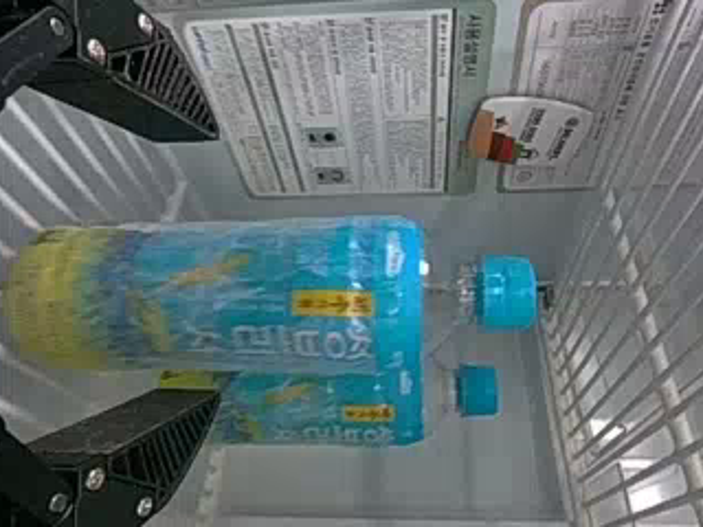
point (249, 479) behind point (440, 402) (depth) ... 13cm
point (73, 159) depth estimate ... 23cm
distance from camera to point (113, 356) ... 20cm
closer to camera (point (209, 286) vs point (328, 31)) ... point (209, 286)
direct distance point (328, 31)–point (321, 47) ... 1cm
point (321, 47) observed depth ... 25cm
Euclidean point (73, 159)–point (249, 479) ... 30cm
